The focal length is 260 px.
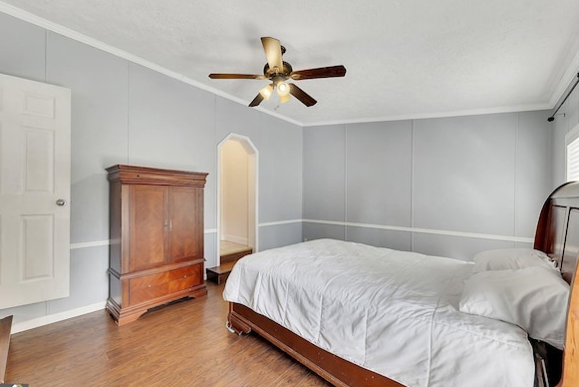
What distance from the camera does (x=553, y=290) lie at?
1.17 meters

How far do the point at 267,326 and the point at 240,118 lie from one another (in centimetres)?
323

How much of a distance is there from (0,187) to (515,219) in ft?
20.1

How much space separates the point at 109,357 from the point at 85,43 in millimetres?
2953

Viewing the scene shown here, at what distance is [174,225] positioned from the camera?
119 inches

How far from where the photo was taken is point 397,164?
481 centimetres

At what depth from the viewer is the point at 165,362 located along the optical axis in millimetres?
2015

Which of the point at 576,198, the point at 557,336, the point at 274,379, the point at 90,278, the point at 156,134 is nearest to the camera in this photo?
the point at 557,336

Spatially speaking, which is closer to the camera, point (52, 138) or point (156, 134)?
point (52, 138)

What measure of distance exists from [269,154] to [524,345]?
4.27m

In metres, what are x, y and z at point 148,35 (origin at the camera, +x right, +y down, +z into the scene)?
(-1.38, -1.55, 2.55)

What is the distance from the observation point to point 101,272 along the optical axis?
9.12 ft

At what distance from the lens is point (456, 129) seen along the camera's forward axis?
439 centimetres

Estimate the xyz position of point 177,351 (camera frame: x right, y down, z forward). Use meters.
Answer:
(-0.92, 1.30, 2.16)

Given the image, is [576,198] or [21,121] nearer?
[576,198]

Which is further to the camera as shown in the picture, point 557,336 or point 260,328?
point 260,328

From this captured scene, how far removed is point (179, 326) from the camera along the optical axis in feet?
8.40

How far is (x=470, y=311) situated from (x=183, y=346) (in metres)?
2.13

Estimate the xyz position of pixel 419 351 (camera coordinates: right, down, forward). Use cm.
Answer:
(66, 81, 137)

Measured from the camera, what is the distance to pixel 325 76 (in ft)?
7.86

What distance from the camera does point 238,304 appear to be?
8.13ft

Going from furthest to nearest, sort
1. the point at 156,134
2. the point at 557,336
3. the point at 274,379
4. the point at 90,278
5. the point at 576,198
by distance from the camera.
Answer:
the point at 156,134 > the point at 90,278 > the point at 274,379 > the point at 576,198 > the point at 557,336

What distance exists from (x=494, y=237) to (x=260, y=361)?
4.05 metres
